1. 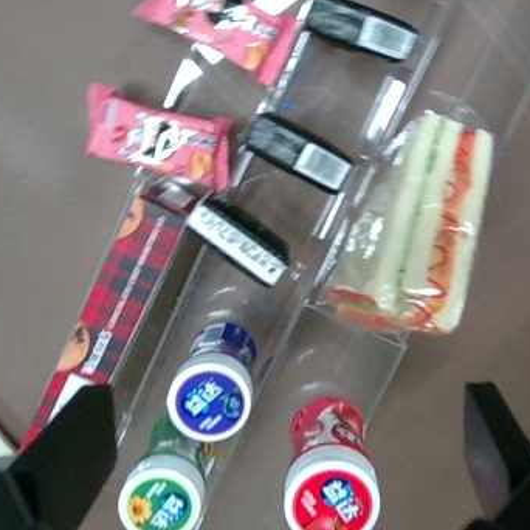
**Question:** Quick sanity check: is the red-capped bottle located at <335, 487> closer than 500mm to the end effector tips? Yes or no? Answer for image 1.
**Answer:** yes

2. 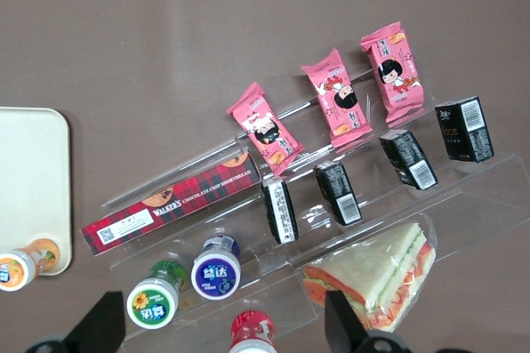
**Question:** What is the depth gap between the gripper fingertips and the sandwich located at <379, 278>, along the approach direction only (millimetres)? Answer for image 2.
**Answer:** 151mm along the approach axis.

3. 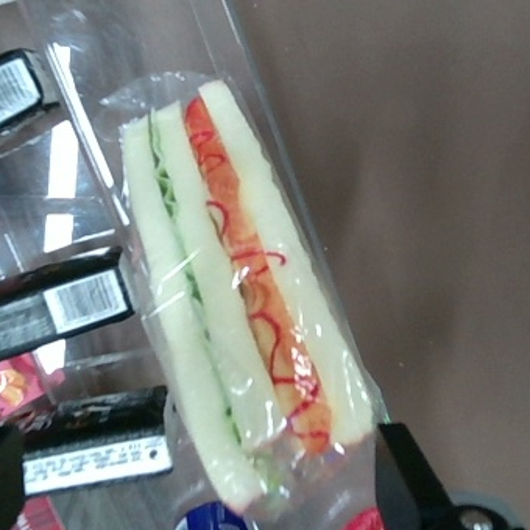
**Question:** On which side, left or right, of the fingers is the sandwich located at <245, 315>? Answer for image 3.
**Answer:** It's right for the sandwich located at <245, 315>.

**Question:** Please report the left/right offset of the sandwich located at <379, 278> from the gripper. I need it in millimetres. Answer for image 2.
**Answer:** Approximately 127mm to the right.

